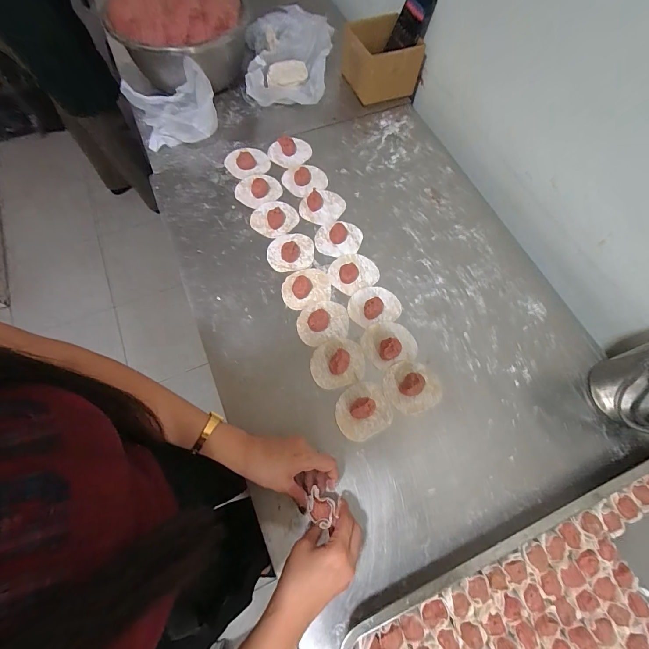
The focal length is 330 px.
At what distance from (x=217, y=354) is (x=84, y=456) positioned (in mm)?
343

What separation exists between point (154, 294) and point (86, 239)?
1.799ft

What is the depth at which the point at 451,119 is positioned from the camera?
806 mm

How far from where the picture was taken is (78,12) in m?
1.071

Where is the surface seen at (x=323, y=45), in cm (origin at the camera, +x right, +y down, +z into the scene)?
(-0.2, -62.9, 73.3)

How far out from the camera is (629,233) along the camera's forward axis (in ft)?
2.715

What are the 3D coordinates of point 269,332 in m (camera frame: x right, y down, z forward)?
(-0.091, 0.014, 0.542)

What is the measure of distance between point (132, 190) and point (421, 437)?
5.510ft

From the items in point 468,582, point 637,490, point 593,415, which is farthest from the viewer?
point 593,415

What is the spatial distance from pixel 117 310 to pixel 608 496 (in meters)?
1.635

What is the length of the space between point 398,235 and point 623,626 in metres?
0.613

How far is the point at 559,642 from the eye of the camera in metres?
0.378

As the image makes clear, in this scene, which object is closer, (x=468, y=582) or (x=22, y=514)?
(x=22, y=514)

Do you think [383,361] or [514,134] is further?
[514,134]

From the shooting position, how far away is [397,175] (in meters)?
0.680

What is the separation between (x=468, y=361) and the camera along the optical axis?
0.533 meters

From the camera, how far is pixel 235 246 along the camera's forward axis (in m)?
0.602

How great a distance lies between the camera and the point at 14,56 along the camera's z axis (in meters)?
1.023

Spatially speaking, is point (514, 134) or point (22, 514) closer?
point (22, 514)

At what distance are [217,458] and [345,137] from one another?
68.3cm

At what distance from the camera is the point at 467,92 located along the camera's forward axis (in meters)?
0.765

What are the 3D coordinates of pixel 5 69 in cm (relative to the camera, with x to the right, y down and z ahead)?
(-140.6, -112.2, 143.1)

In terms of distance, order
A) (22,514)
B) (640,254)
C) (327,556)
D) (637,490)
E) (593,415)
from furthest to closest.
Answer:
1. (640,254)
2. (593,415)
3. (637,490)
4. (327,556)
5. (22,514)
